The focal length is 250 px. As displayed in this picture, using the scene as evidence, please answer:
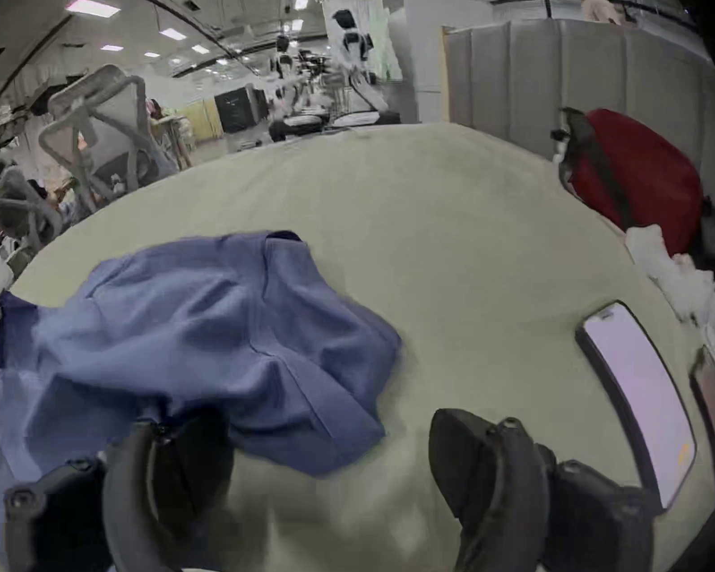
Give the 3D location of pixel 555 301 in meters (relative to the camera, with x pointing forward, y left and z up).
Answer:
(0.160, -0.153, -0.010)

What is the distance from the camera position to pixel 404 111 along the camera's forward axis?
260.4 cm

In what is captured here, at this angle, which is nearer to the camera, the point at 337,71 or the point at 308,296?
the point at 308,296

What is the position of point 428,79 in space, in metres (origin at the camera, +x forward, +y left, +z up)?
(2.016, -0.795, 2.120)

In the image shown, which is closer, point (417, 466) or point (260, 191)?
point (417, 466)

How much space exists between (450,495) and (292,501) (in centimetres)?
7.0

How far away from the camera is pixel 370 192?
0.31 m

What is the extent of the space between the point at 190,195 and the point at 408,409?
53.9cm

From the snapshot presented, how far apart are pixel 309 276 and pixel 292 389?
0.07 m

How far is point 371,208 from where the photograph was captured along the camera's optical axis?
275mm

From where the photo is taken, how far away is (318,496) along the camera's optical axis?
0.09 metres

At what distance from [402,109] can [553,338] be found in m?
3.35

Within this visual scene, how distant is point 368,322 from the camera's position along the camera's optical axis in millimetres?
139

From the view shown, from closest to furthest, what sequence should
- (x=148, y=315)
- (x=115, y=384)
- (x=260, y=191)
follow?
(x=115, y=384)
(x=148, y=315)
(x=260, y=191)

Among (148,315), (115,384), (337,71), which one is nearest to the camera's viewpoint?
(115,384)

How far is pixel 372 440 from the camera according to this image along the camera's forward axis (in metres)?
0.11

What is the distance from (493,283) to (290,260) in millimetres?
149

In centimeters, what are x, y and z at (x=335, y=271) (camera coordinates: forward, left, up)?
(20.0, 1.7, 1.2)

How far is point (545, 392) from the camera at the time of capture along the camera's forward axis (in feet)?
0.37

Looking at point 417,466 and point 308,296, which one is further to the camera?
point 308,296

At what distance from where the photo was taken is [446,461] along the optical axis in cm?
7.9

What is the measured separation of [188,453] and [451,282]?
185mm

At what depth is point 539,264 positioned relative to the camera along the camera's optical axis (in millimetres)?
190
